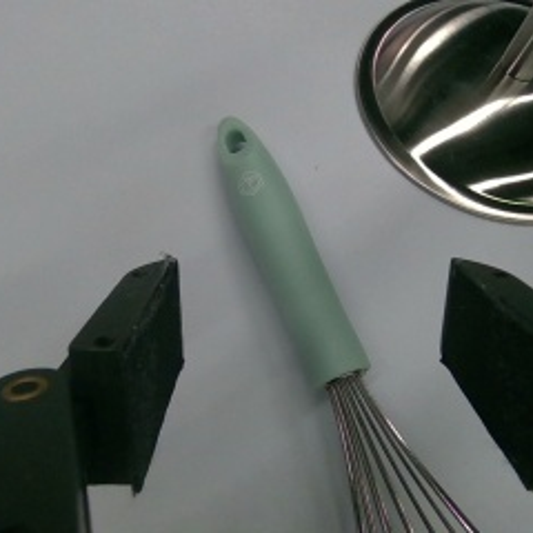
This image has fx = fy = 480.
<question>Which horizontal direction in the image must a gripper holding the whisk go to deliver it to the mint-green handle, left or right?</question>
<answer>Left</answer>
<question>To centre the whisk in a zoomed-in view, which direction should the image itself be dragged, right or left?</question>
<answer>Left</answer>
